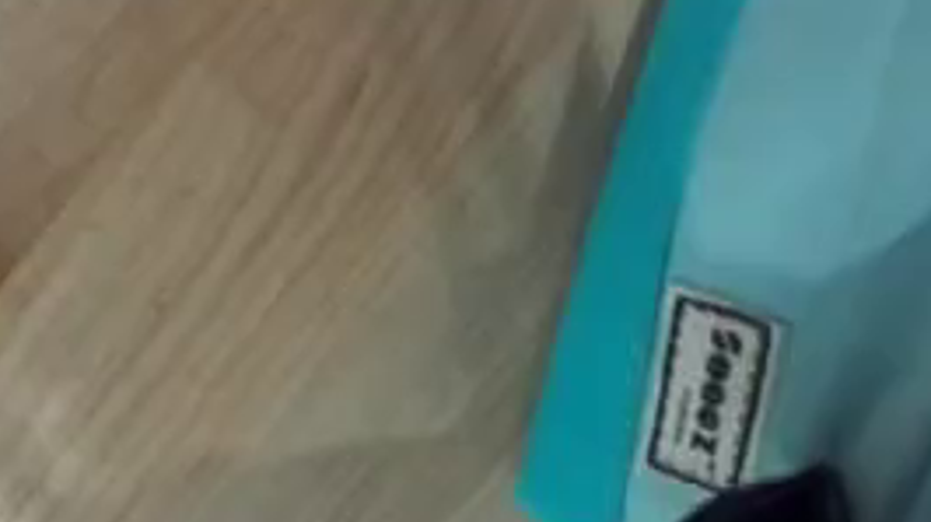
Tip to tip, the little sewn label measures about 30 millimetres.
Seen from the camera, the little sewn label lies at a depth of 210 millimetres.
